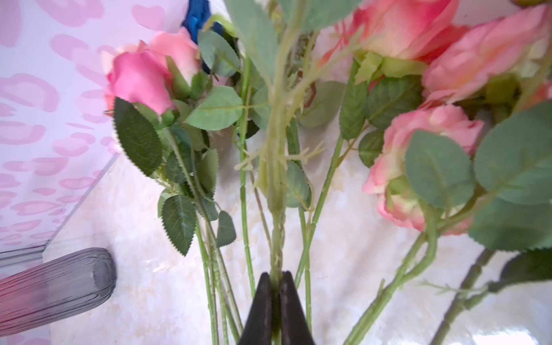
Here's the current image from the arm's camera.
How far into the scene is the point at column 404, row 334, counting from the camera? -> About 154 mm from the camera.
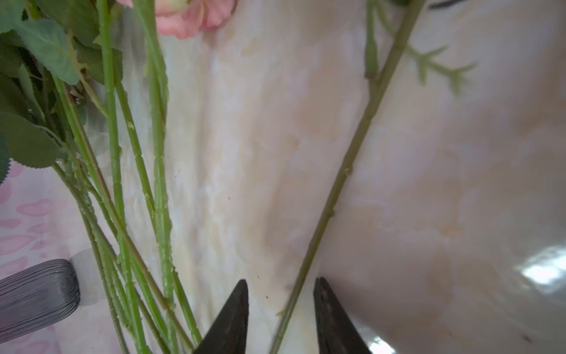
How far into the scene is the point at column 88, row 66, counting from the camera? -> About 134 mm from the camera.
